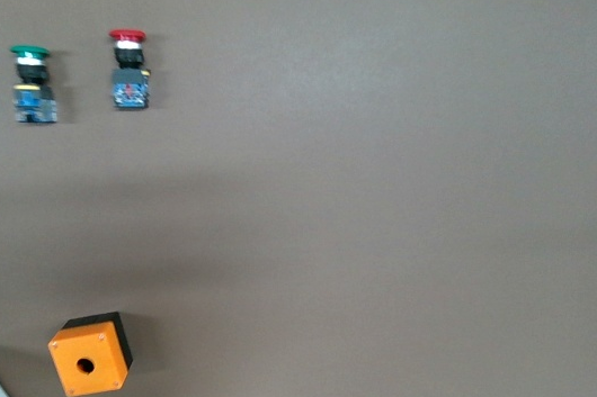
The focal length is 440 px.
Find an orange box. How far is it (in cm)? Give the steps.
Pixel: (90, 351)
Endpoints: (53, 361), (129, 348)
Span in the image = √((129 − 53)² + (361 − 348)²) = 77 px
True span ≈ 9.3 cm
Depth = focal length × true span / span in the image = 440 × 9.3 / 77 = 53.1 cm
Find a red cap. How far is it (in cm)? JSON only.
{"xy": [130, 35], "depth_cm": 45.4}
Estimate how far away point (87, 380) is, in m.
0.534
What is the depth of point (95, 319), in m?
0.562
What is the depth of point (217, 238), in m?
0.546
